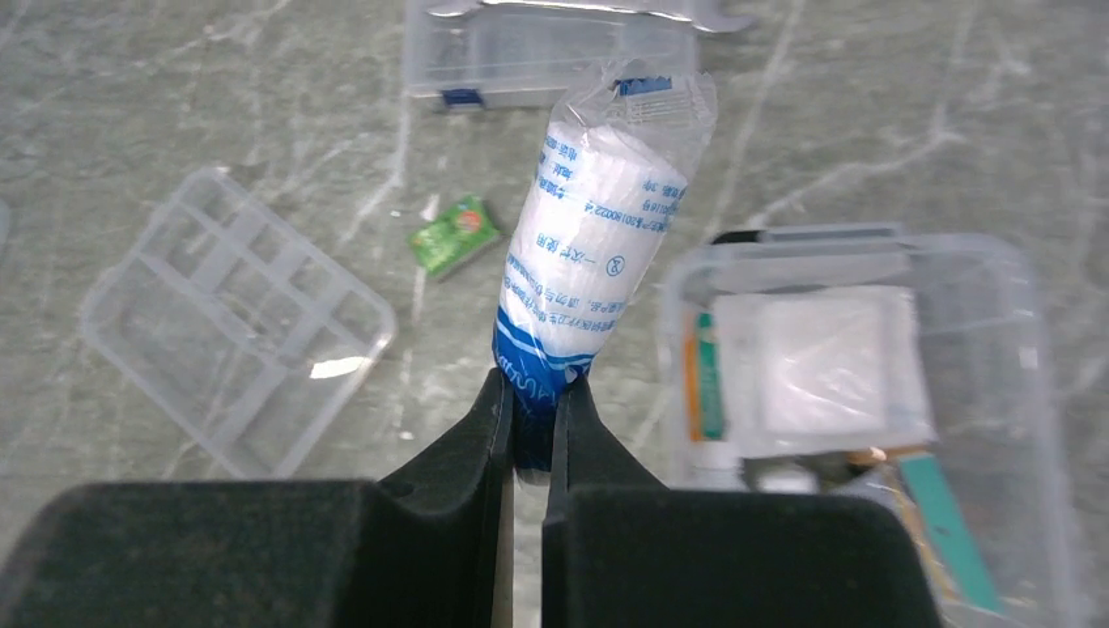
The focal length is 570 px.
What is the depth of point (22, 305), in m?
0.453
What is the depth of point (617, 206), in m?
0.109
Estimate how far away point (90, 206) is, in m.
0.458
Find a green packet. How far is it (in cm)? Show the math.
Position in the image: (459, 232)
Edge pixels: (417, 261), (487, 214)
Apparent size = sqrt((487 - 417)^2 + (261 - 214)^2) = 84 px
Actual size: about 5.9 cm
Depth = focal length * actual size / apparent size = 570 * 5.9 / 84 = 40.0 cm
